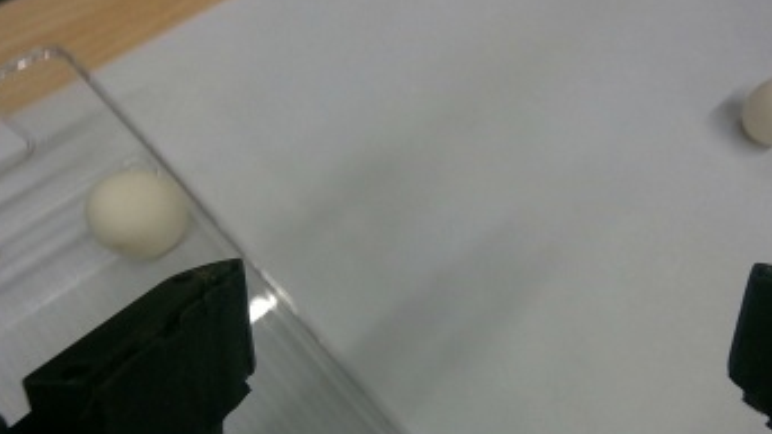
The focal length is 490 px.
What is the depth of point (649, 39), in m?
0.327
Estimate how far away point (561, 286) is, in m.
0.262
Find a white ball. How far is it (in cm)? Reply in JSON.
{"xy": [136, 210], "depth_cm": 22.8}
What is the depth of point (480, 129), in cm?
28.9
